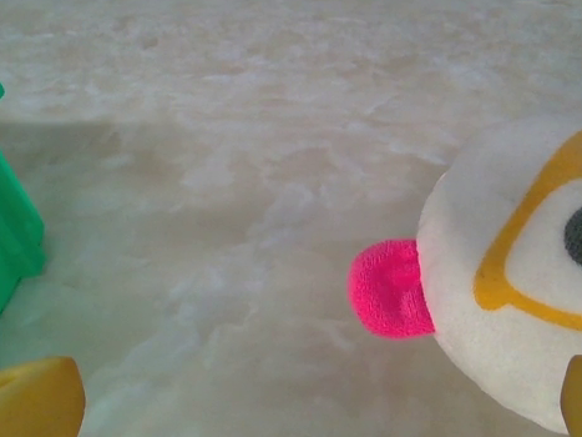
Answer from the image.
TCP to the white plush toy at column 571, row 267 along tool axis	4.4 centimetres
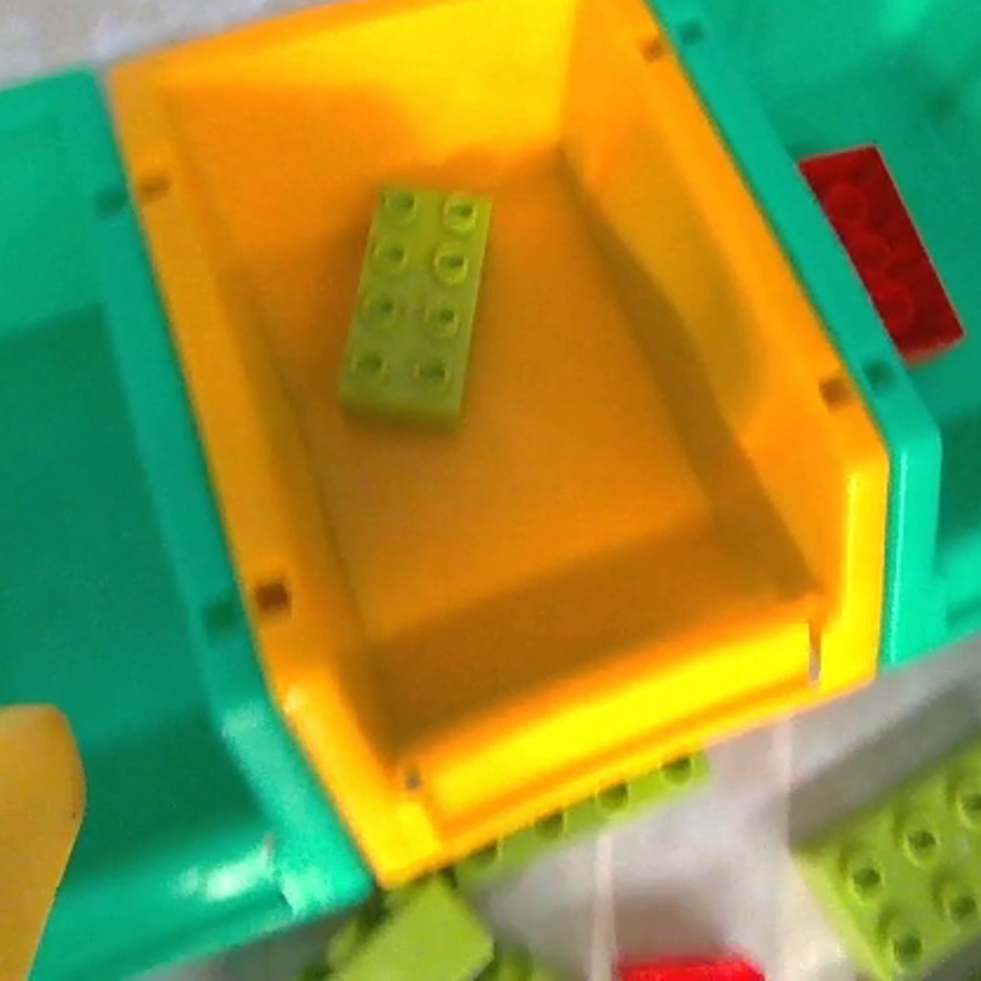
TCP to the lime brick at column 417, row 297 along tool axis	16.5 centimetres
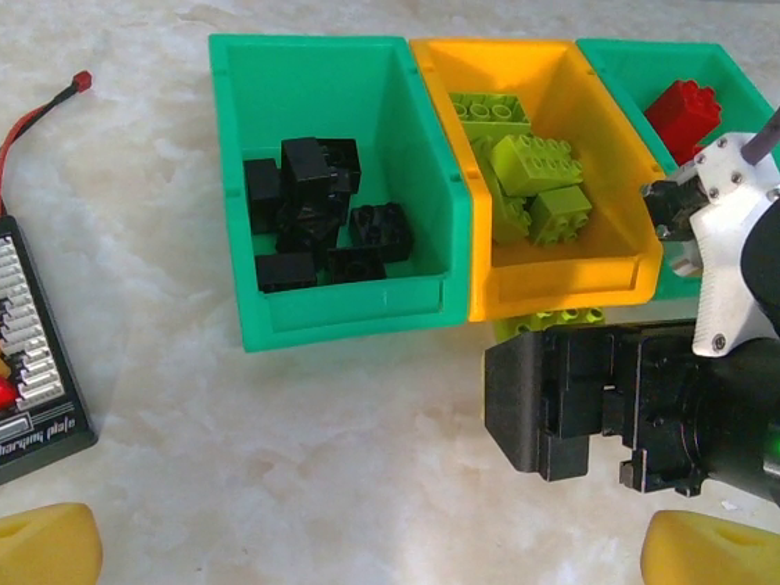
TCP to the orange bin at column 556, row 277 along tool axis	21.4 centimetres
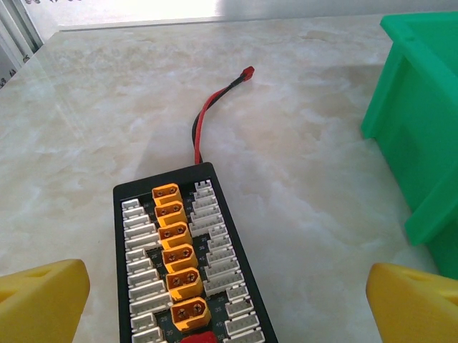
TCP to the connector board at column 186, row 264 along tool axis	3.6 centimetres
